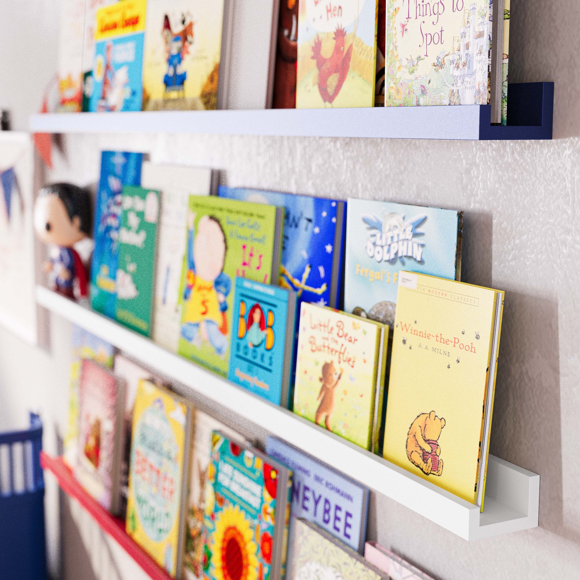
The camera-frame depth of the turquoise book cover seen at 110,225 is 170.6 cm.
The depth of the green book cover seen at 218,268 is 140.6 cm.
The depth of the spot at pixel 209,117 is 128.4 cm.
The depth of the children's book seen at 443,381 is 108.5 cm.
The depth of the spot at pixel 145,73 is 152.2 cm.
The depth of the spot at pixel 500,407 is 111.0 cm.
